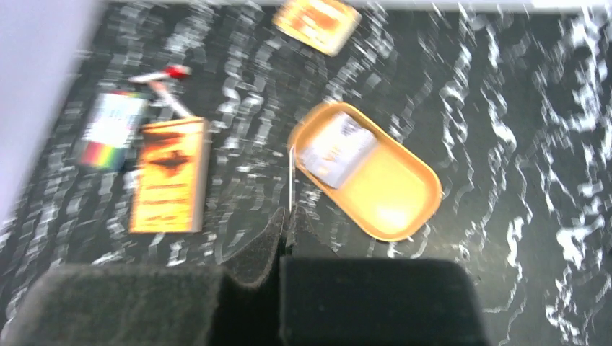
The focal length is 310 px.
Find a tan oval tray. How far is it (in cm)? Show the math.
Position in the image: (387, 196)
Opposite edges: (308, 114), (422, 223)
Apparent size = sqrt((422 - 308)^2 + (223 - 114)^2) = 158 px
True size ≈ 19.9 cm
Distance = focal length * true size / apparent size = 310 * 19.9 / 158 = 39.0 cm
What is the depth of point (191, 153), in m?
0.475
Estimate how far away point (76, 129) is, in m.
0.594
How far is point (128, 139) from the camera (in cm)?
53.1
